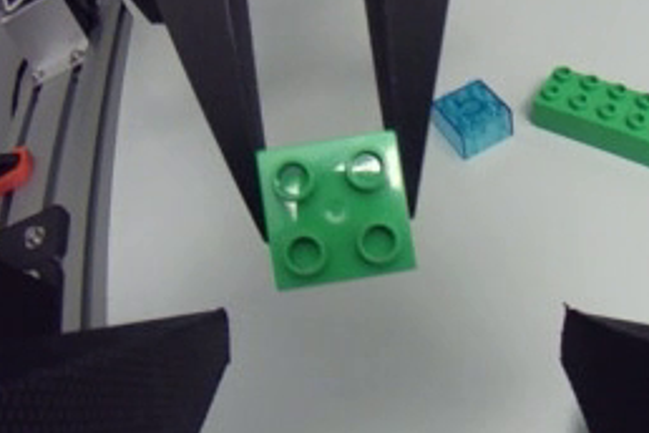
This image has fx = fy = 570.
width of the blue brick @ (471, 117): 33 mm
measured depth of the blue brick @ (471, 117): 291 mm
